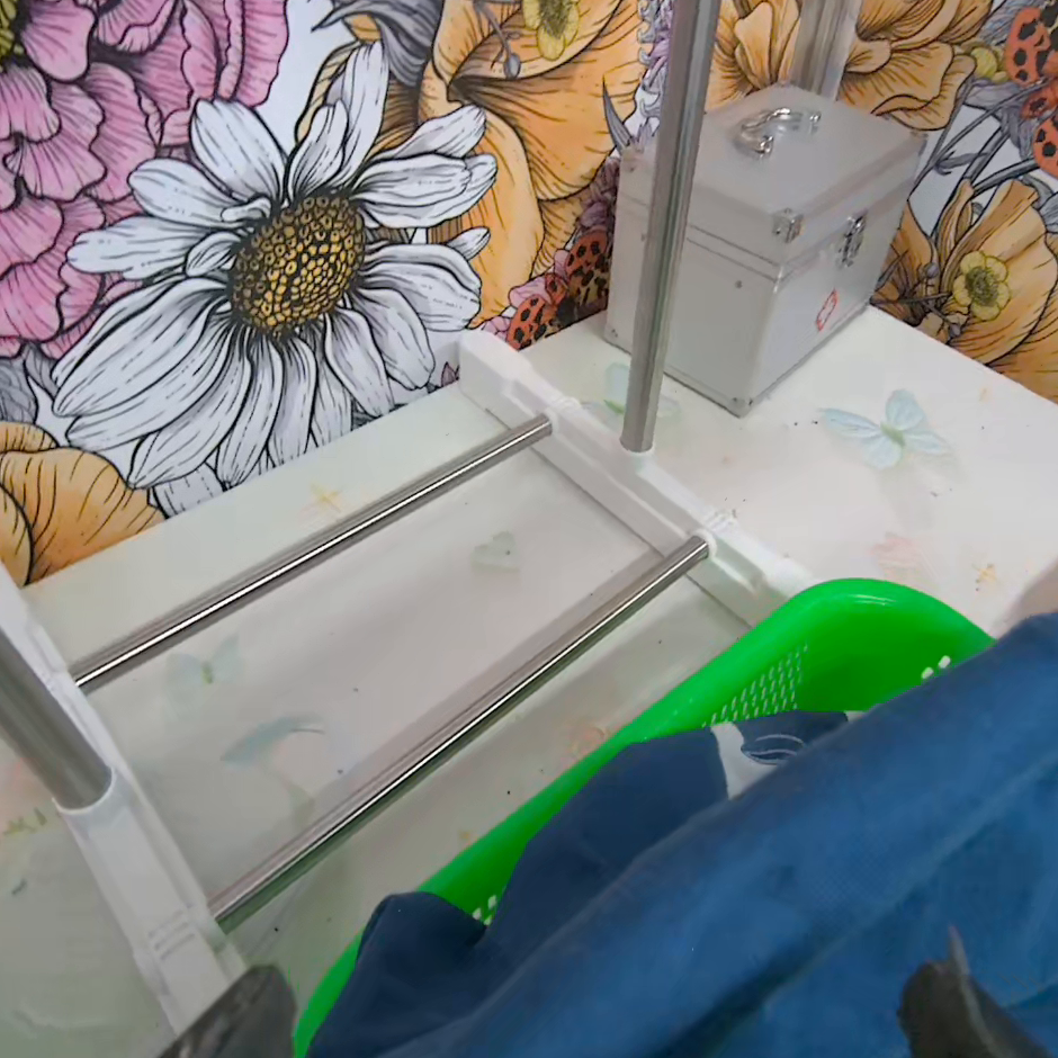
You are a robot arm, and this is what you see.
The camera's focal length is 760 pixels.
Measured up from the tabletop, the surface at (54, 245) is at 175 mm.
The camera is 395 mm above the tabletop.
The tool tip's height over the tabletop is 291 mm.
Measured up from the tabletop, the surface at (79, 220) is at 184 mm.
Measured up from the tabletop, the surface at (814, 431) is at 0 mm.
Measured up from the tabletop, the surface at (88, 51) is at 254 mm.
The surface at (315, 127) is 201 mm above the tabletop.
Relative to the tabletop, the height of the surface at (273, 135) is 202 mm.
